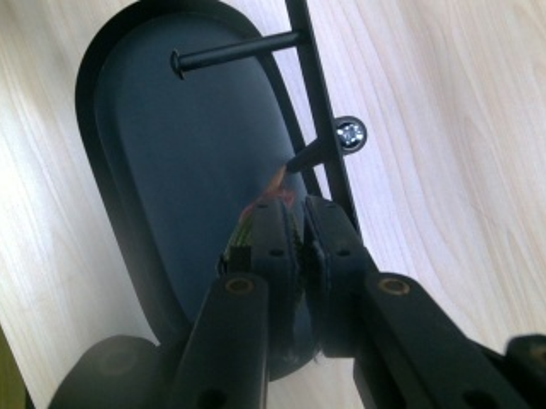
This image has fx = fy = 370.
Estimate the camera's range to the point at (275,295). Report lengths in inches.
3.1 inches.
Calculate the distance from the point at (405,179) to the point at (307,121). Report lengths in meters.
About 0.092 meters.
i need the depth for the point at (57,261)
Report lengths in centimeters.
I'd say 29.8 centimeters.
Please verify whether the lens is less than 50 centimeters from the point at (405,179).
Yes
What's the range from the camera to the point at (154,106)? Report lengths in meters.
It's about 0.293 meters away.
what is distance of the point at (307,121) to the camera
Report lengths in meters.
Approximately 0.300 meters.
